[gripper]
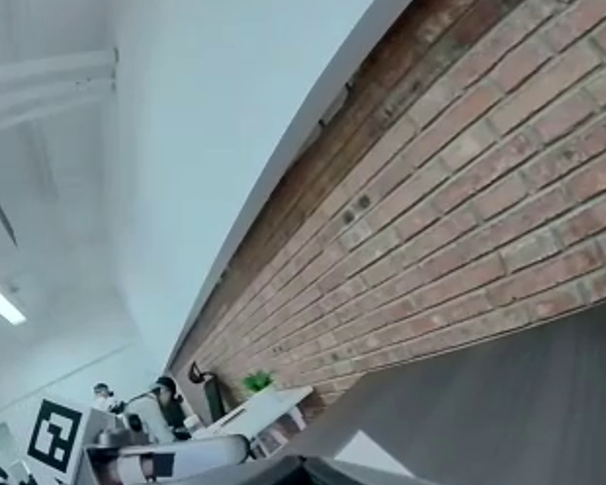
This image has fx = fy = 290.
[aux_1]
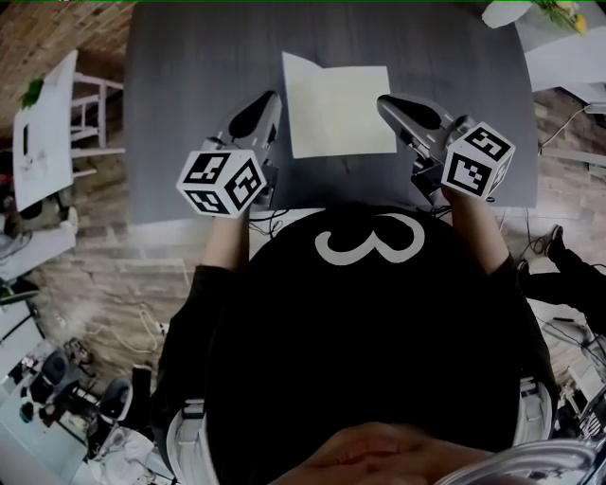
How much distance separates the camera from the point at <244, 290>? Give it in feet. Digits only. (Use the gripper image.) 4.5
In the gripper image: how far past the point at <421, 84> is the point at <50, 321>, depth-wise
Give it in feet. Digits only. 9.7
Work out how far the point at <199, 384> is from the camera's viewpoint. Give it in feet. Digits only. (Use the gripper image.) 7.7
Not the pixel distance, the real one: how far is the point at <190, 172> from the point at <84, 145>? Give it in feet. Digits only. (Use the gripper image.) 5.6
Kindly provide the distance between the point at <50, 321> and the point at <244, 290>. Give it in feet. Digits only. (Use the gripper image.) 13.8
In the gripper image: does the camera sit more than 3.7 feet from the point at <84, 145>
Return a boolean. true
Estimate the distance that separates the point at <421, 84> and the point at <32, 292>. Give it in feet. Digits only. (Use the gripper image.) 14.8
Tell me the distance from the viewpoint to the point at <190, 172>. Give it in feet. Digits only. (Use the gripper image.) 3.8
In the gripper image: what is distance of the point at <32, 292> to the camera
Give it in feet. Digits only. 9.9
